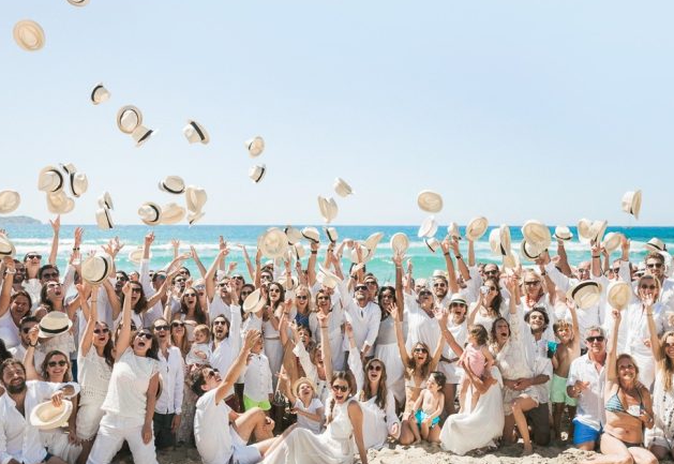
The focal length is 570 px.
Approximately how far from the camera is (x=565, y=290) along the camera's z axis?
28.5ft

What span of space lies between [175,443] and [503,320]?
4.17 m

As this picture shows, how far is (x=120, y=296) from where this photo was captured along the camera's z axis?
7960 millimetres

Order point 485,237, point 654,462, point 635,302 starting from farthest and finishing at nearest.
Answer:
point 485,237
point 635,302
point 654,462

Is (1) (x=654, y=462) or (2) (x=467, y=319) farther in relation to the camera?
(2) (x=467, y=319)

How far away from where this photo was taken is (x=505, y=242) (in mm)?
7537

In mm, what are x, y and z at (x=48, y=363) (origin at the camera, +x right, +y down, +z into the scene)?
(-2983, 1363, 6013)

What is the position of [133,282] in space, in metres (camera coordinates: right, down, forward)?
(-2.50, 0.62, 7.10)

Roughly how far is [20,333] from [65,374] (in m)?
0.89

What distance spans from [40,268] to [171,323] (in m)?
2.45

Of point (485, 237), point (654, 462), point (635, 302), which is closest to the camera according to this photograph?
point (654, 462)

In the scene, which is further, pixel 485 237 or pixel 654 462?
pixel 485 237

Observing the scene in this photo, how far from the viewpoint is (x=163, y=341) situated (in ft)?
21.3

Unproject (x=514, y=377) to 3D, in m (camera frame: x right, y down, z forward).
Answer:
(2.14, 1.75, 6.94)

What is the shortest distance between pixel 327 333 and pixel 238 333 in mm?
1277

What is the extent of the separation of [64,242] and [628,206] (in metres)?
59.3

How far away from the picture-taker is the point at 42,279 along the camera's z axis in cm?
771

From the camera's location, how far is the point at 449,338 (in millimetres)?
7122

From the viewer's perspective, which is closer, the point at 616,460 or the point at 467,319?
the point at 616,460

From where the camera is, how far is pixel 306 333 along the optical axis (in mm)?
7690

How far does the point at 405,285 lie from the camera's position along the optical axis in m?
9.53

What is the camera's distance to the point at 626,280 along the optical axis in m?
7.66

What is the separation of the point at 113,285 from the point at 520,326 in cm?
536
